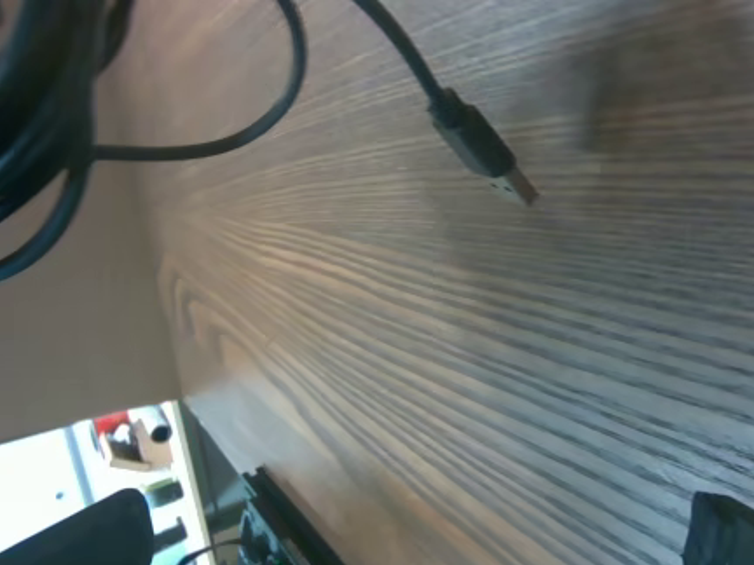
- What planar move lines the claw up with the small plug located at 465,129, no forward motion in cm?
- Right by 0.9 cm, then up by 5.4 cm
- Along the approach direction, how far must the gripper still advance to reach the small plug located at 465,129 in cm?
- 7.7 cm
